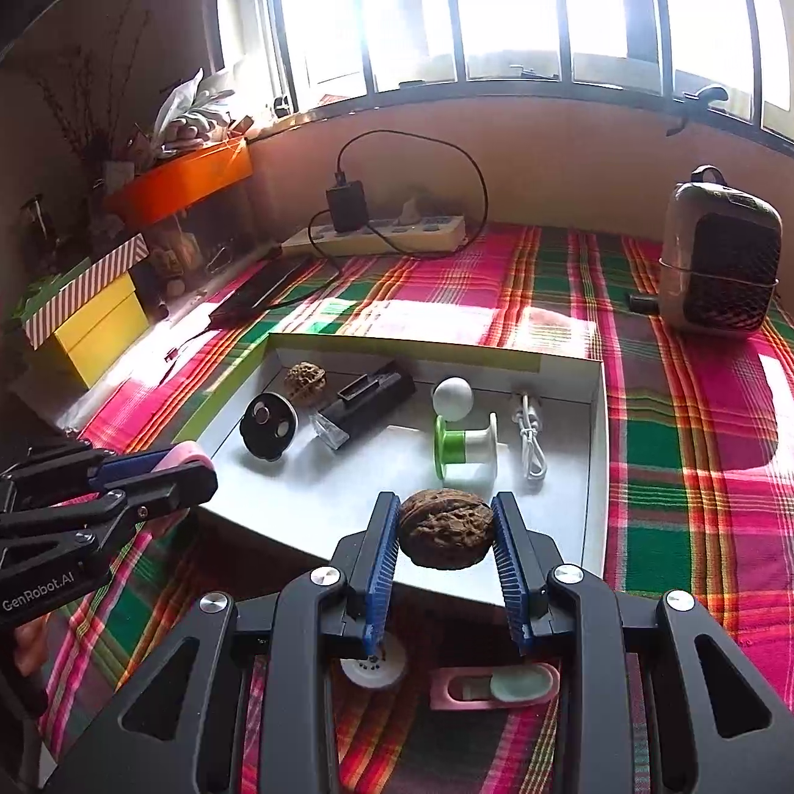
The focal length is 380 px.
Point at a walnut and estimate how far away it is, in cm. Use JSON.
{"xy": [445, 530], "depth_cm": 10.3}
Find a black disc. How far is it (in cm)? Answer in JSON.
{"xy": [269, 422], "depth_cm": 22.0}
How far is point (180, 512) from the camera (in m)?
0.13
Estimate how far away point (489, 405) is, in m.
0.23
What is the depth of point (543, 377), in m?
0.22
